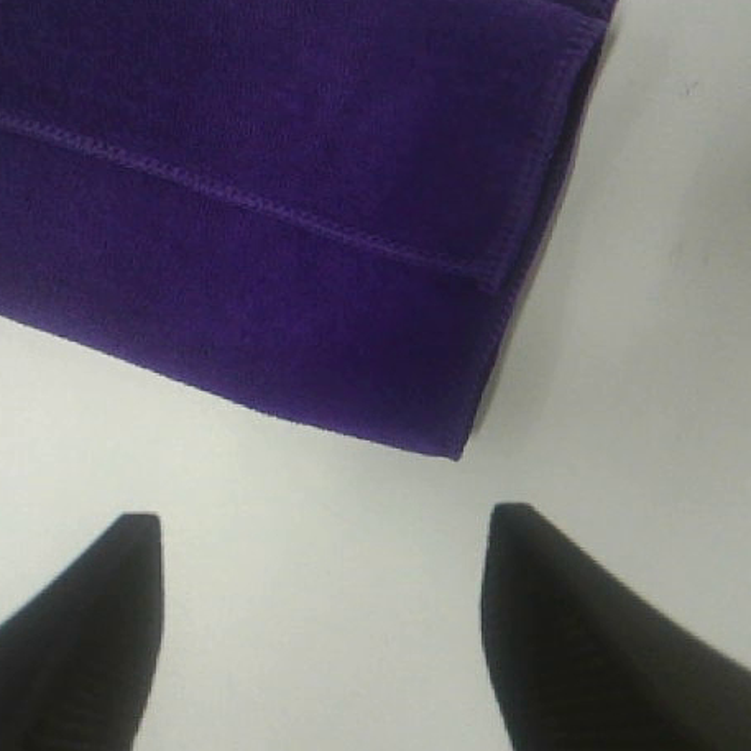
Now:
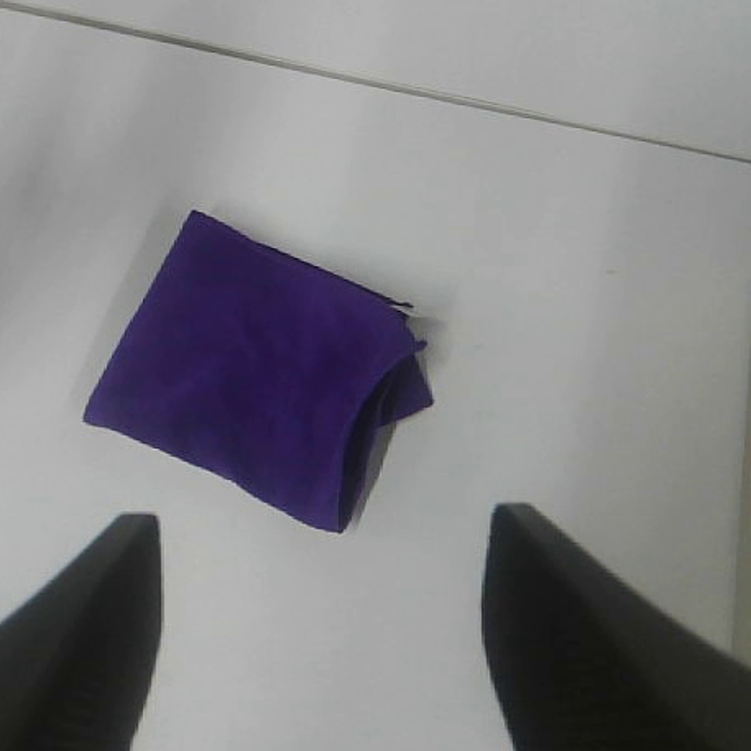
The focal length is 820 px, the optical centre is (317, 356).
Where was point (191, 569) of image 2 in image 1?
[79, 538]
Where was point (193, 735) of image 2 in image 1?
out of view
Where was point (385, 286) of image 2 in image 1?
out of view
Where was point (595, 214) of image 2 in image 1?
out of view
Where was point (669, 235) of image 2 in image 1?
out of view
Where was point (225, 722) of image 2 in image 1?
out of view
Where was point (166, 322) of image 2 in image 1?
out of view
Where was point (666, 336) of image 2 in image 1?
out of view
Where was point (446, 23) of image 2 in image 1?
out of view
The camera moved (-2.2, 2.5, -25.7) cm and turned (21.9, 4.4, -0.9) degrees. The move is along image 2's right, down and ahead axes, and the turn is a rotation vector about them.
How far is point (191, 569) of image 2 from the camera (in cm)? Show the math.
In image 1: (79, 538)
Lens distortion: small
With the camera's turn undone = (79, 538) rotated by (-21.9, -4.4, 0.9) degrees = (-50, 924)
Parallax in y = 924 - 569 = 355 px
Pixels from centre = 924 - 356 = 568 px
Depth = (focal length * move down - pixels from centre * move ahead) / parallax = (820 * 2.5 - 568 * (-25.7)) / 355 = (2050 - (-14597.6)) / 355 = 16647.6 / 355 = 46.9 cm
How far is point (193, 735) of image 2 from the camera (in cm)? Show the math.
In image 1: out of view, so can't triangulate
Estimated depth ~ 44.7 cm
